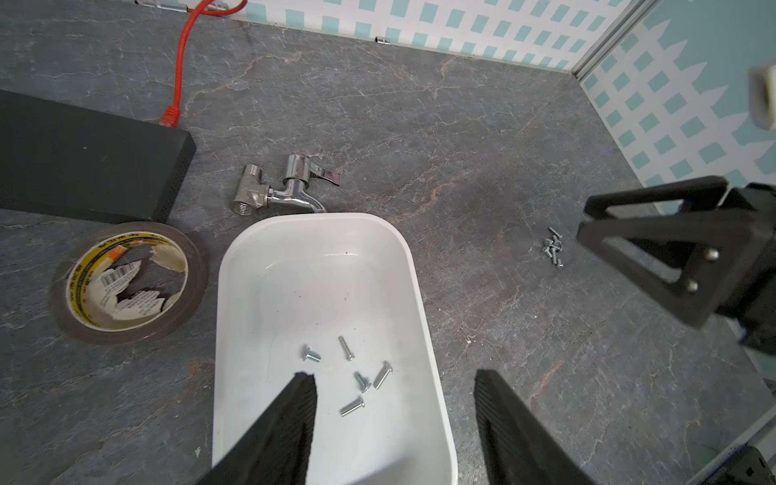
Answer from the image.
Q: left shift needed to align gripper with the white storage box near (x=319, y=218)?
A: Yes.
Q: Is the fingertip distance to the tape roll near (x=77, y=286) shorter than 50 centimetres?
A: Yes.
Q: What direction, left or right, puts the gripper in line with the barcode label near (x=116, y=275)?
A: Left.
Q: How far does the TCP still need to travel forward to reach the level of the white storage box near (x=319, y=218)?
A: ~16.9 centimetres.
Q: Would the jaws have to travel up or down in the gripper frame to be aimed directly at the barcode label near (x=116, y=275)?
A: Down.
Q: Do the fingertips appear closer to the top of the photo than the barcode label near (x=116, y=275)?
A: No.
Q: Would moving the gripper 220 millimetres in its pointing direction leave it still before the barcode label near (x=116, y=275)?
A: No.
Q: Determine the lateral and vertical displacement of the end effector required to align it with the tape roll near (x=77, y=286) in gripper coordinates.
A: Left 25.4 centimetres; down 4.6 centimetres.
